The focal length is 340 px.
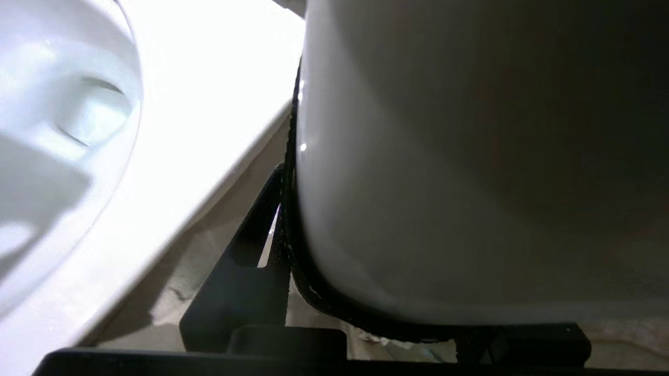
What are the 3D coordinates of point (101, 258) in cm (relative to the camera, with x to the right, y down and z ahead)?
(-15.8, 4.7, 23.1)

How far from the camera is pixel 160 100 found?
0.245 meters

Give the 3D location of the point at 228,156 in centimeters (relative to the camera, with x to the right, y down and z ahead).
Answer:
(-7.7, -2.5, 25.0)

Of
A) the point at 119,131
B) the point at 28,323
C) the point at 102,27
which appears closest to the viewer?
the point at 28,323

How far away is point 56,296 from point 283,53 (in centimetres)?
23.1

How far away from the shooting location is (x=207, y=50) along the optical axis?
25.2 centimetres

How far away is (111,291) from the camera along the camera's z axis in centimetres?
23.0

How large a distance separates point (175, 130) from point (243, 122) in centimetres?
4.8

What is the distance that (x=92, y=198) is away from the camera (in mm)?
364

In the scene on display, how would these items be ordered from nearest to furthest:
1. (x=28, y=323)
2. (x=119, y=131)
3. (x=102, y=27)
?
(x=28, y=323) < (x=102, y=27) < (x=119, y=131)

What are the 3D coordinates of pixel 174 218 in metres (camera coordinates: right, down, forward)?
(-0.112, 0.020, 0.241)

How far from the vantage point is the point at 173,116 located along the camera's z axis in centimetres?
24.5

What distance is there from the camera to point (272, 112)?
0.258m

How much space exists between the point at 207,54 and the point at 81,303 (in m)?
0.194

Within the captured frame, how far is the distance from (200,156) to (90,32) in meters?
0.215

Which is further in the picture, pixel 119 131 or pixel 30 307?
pixel 119 131

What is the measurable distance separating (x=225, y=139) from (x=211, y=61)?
59 millimetres

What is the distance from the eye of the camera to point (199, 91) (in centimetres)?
24.9

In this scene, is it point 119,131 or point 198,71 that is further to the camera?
point 119,131

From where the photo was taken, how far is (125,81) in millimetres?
379

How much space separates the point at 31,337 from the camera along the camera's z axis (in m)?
0.220

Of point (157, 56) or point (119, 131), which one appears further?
point (119, 131)

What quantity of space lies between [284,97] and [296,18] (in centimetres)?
6.4
